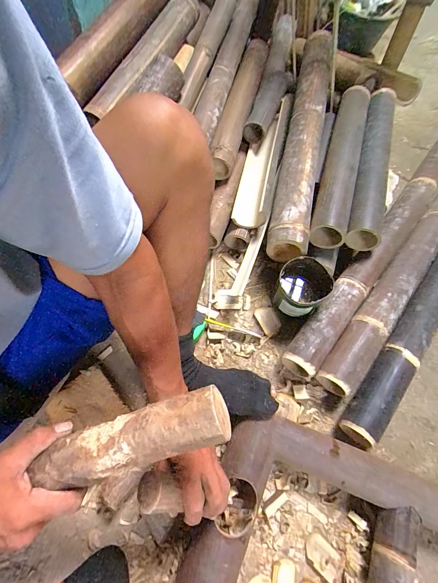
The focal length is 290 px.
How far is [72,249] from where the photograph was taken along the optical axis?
0.243 meters

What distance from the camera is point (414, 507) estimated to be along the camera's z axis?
44.8 centimetres

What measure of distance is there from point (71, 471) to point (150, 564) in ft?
1.086

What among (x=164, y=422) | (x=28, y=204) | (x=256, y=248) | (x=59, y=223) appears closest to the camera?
(x=28, y=204)

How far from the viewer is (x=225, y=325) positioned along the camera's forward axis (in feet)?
2.047

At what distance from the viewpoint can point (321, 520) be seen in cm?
49.7

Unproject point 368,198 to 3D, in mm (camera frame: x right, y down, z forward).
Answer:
(318, -199, 620)

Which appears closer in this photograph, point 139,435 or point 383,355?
point 139,435

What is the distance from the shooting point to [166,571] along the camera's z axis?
18.27 inches

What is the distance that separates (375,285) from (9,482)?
66.4 centimetres

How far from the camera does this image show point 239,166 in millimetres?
715

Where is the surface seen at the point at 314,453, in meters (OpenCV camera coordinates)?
(0.157, 0.266, 0.477)

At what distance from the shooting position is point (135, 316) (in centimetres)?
34.3

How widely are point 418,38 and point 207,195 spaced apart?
1.112 m

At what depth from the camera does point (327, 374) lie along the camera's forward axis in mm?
530

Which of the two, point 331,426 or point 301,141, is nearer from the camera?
point 331,426

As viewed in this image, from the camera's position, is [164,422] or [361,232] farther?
[361,232]

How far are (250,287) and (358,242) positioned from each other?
0.251m

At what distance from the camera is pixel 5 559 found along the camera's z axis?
0.461 metres

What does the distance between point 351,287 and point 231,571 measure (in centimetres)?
51.3

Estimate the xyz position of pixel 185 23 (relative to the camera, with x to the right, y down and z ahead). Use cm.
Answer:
(-9.6, -77.4, 83.8)

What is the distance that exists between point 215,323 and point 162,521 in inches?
14.15

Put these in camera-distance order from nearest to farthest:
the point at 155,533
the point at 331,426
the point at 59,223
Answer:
the point at 59,223 → the point at 155,533 → the point at 331,426
